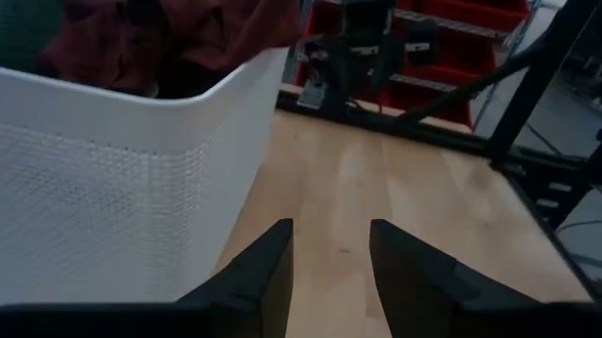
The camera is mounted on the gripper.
If I'm looking through this camera, how far away is the point at (226, 230)? -> 34.3 cm.
closer to camera: the point at (239, 263) or the point at (301, 198)? -> The point at (239, 263).
Give me the depth of the point at (587, 282). -> 43.7 cm.
Which one is more in the foreground, the point at (329, 42) or the point at (257, 277)? -> The point at (257, 277).
